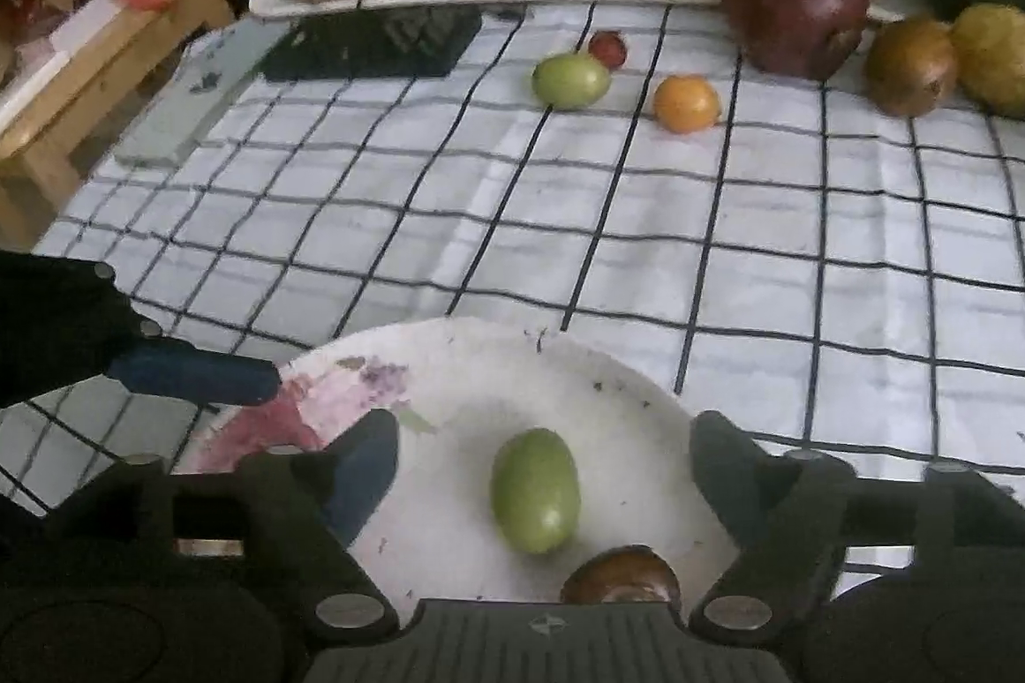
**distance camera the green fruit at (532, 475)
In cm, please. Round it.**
18 cm

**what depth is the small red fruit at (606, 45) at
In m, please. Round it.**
0.34 m

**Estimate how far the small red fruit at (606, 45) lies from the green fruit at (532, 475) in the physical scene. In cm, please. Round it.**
24 cm

